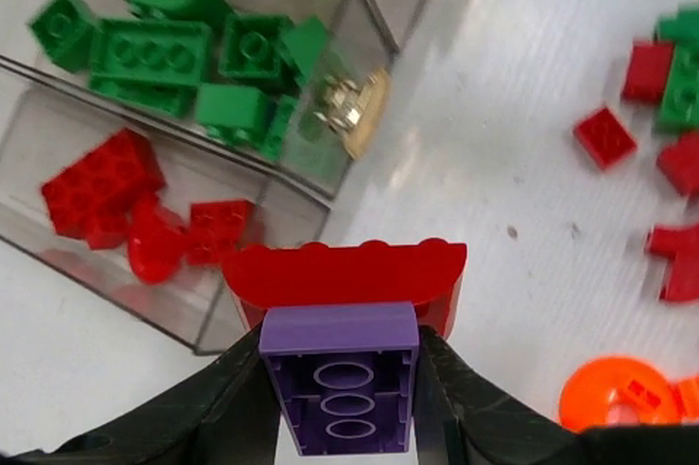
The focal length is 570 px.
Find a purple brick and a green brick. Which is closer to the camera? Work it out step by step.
Purple brick: pixel (339, 360), depth: about 12.4 cm
Green brick: pixel (63, 25), depth: about 32.0 cm
Compare the depths: 12.4 < 32.0
Answer: purple brick
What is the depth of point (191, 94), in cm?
30.0
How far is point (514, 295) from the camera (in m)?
0.26
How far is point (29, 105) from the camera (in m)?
0.35
